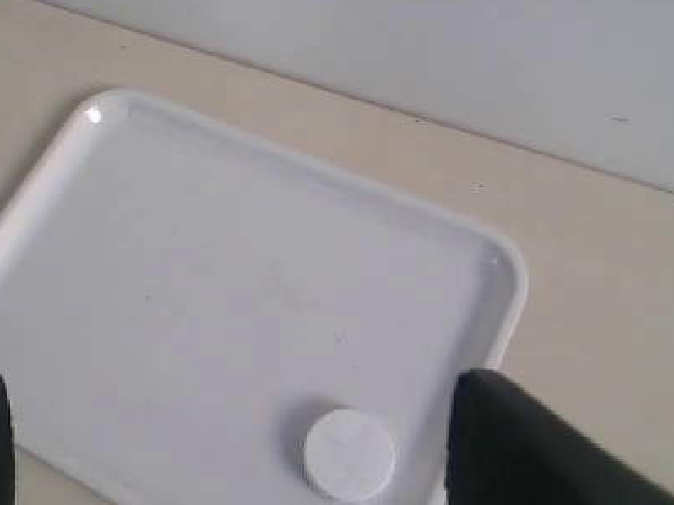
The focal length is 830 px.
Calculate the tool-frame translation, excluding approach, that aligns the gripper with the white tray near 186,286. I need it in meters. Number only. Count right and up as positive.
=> -0.017, -0.115
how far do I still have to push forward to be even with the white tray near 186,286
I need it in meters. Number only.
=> 0.284
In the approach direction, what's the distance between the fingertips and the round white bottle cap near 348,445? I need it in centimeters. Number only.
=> 21.0
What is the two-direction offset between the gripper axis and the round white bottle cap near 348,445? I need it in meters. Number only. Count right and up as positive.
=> 0.057, -0.158
